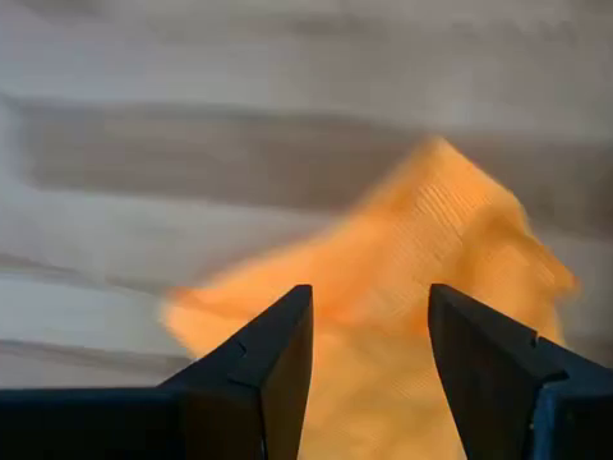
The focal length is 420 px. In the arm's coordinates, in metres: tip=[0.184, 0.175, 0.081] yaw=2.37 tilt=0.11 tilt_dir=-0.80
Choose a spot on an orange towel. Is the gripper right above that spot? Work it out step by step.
Orange towel: at (436, 230)
Where the gripper would land: (381, 211)
Offset right in the picture ≈ 0.025 m
Offset up in the picture ≈ -0.007 m
Picture right, in the arm's axes = (cos(yaw), sin(yaw)) = (cos(2.37), sin(2.37)) = (-0.717, 0.697)
Picture up, in the arm's axes = (-sin(yaw), cos(yaw)) = (-0.697, -0.717)
Move = offset right * picture right + offset up * picture up = 0.025 * (-0.717, 0.697) + (-0.007) * (-0.697, -0.717) = (-0.013, 0.022) m
Target = tip + move = (0.184, 0.175) + (-0.013, 0.022) = (0.171, 0.197) m
Length of the move = sqrt((-0.013)^2 + 0.022^2) = 0.026 m
Lined up (within 0.02 m)? 0.026 >= 0.02, so no
